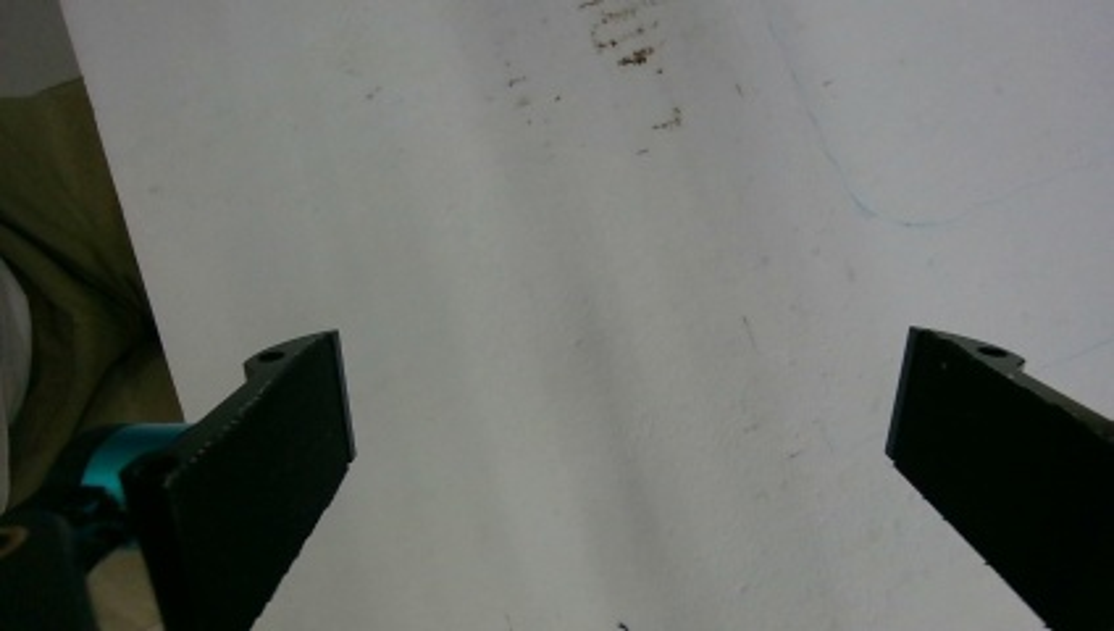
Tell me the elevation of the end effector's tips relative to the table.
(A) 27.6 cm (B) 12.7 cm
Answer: B
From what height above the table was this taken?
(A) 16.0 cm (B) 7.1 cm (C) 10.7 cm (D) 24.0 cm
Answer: D
